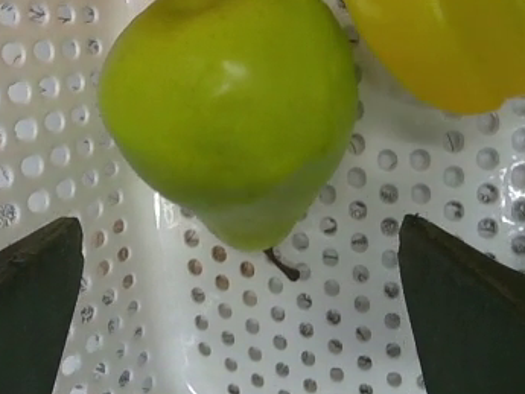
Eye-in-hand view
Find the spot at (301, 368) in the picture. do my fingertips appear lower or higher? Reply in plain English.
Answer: The fingertips are higher in the picture.
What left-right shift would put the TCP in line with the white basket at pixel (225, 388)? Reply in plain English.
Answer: Estimate: 7mm to the left.
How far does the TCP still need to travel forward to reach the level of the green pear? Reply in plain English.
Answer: 24mm from the fingertips.
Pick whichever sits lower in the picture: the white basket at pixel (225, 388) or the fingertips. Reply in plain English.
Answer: In the picture, the white basket at pixel (225, 388) appears lower than the fingertips.
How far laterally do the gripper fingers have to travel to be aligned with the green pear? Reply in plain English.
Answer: Something like 2mm to the left.
